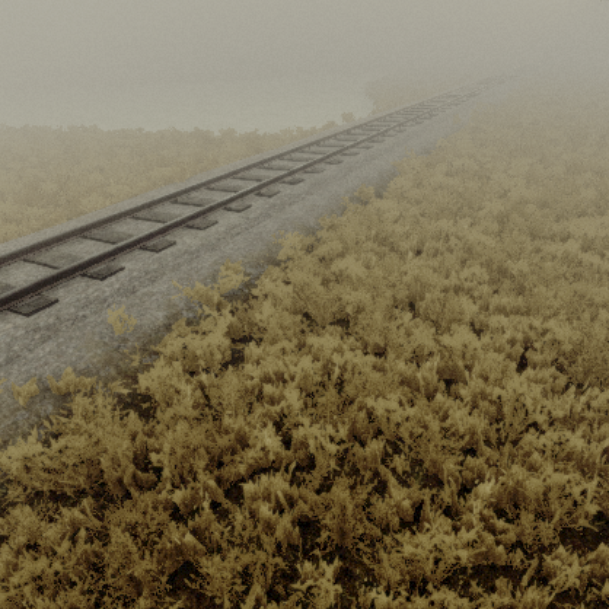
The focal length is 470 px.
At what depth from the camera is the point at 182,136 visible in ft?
72.9

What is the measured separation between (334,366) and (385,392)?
1016 millimetres

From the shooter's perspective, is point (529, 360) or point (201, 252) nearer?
point (529, 360)

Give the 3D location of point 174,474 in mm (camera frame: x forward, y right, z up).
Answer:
(4616, -1255, -1638)

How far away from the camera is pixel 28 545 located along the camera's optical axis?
4.30 meters

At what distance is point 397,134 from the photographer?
58.7 ft

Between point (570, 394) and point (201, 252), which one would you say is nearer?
point (570, 394)

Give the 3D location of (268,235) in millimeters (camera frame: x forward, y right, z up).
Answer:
(9371, -700, 1407)

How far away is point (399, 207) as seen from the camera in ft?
36.1

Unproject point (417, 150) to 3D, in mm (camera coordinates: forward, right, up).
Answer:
(16046, 3975, 5403)

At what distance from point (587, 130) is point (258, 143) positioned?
13.3 meters

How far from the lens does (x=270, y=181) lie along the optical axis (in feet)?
38.6

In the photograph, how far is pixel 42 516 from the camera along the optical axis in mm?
4313

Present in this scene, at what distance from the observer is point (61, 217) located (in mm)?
10885

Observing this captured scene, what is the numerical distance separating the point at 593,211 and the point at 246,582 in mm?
10542

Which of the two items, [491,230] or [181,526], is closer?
[181,526]

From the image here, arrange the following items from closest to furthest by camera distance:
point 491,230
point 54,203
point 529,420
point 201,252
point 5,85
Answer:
point 529,420, point 201,252, point 491,230, point 54,203, point 5,85

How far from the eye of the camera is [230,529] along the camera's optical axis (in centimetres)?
429

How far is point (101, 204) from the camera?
1193 cm

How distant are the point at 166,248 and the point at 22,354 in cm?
321

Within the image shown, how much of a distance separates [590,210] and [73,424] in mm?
10917

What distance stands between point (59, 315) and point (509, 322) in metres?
6.34

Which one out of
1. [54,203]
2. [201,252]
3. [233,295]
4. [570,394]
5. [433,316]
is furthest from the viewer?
[54,203]
